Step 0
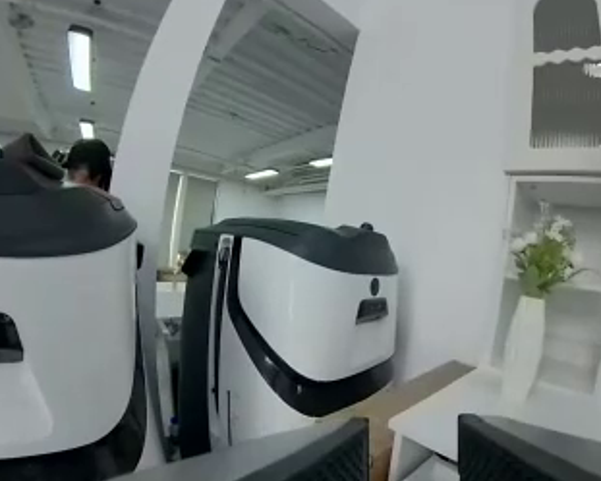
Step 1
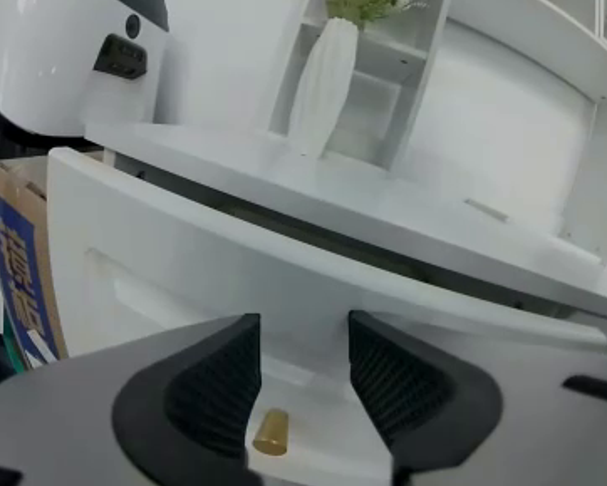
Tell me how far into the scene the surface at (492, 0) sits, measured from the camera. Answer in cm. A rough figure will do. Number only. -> 34
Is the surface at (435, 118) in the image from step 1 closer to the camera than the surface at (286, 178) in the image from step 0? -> yes
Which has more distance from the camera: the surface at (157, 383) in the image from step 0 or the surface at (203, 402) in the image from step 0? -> surface at (157, 383) in the image from step 0
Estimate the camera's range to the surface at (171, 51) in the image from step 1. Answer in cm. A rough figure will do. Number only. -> 64
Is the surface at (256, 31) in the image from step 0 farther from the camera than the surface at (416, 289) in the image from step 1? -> yes
